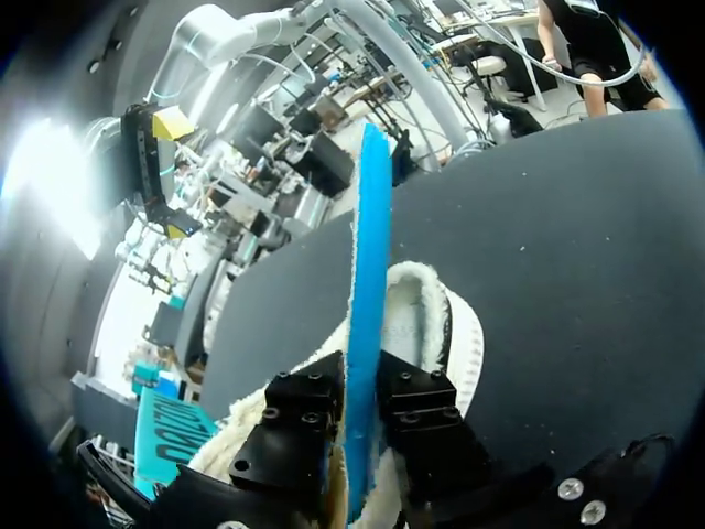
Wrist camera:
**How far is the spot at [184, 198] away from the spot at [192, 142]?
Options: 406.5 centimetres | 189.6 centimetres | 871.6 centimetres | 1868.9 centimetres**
406.5 centimetres

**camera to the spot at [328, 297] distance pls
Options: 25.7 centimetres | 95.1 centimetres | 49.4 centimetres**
25.7 centimetres

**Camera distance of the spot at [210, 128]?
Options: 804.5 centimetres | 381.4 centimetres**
381.4 centimetres

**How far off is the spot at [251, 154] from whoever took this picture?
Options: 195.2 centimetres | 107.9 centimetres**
195.2 centimetres

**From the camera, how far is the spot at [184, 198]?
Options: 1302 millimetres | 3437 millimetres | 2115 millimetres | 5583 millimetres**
1302 millimetres

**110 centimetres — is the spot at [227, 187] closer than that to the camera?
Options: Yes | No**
No

